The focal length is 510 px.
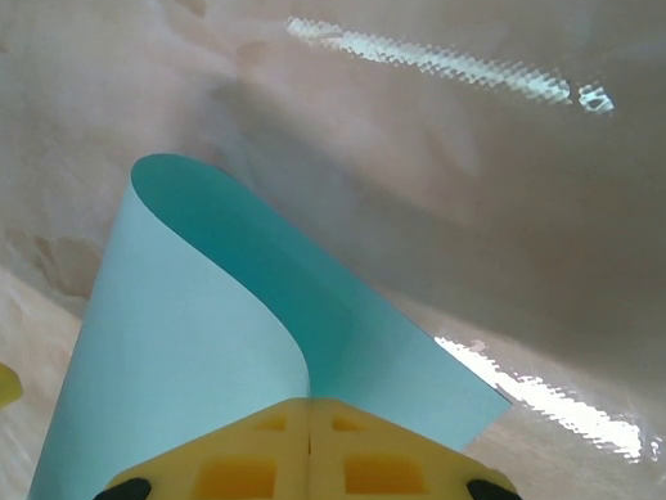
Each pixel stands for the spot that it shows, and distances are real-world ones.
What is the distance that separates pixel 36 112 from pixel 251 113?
0.286ft

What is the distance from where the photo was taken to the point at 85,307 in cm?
17.8

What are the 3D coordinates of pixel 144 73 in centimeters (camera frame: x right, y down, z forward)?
(-4.8, -4.5, 12.6)

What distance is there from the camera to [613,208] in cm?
8.5

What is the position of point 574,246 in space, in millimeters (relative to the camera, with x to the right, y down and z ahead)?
(42, -1, 90)

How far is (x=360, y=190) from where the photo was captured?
10.7cm

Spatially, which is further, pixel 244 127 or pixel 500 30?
pixel 244 127

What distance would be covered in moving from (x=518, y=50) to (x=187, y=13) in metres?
0.074

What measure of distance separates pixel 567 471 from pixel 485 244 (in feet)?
0.164

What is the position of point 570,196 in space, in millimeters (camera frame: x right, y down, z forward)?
(40, -9, 87)

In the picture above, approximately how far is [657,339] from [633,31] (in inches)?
2.00

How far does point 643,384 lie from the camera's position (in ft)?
0.303

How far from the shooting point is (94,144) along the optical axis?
145 millimetres

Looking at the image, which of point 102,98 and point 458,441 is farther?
point 102,98

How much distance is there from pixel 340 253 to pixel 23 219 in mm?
133

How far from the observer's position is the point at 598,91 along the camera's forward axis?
0.263ft

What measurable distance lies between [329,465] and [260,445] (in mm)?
11

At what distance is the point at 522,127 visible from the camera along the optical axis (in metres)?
0.087

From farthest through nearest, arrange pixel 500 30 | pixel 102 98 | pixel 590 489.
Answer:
pixel 102 98
pixel 590 489
pixel 500 30

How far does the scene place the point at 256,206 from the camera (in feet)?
0.395

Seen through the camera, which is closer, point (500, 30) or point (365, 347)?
point (500, 30)

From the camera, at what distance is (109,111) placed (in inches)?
5.38

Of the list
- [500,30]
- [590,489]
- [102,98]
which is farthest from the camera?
[102,98]
